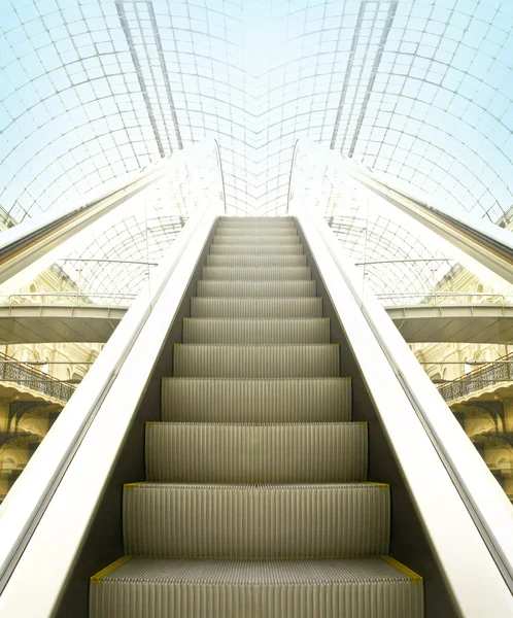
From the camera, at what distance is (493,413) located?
19656mm

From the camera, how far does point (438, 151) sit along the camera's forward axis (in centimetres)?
4147

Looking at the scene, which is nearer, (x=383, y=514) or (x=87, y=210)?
(x=383, y=514)

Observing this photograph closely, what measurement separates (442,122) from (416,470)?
41.1 metres

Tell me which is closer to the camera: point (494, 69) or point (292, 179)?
point (292, 179)

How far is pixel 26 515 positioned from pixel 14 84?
37484mm

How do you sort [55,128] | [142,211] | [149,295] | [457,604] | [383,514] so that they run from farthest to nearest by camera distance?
[55,128] → [142,211] → [149,295] → [383,514] → [457,604]

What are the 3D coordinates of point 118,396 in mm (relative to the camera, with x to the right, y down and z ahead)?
(-687, 435, 2887)

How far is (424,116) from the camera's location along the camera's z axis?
40.0 m

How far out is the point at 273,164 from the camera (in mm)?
47312

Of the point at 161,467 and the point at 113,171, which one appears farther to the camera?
the point at 113,171

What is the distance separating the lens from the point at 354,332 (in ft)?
12.1

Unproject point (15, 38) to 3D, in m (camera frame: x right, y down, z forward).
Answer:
(-13.59, -15.27, 32.62)

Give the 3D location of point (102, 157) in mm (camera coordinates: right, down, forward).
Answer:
(-11665, -11509, 43750)

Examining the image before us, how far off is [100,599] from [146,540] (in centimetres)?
52

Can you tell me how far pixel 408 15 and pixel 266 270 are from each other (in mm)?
30987

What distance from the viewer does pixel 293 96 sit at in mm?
41125

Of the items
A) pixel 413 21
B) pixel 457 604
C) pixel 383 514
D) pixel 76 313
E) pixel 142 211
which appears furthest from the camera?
pixel 413 21

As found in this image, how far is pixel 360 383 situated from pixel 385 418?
946 millimetres

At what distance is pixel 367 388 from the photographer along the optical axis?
10.6 ft

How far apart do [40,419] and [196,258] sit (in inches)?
480

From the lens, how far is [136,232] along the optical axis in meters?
50.0

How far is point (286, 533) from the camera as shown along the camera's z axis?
2879 millimetres
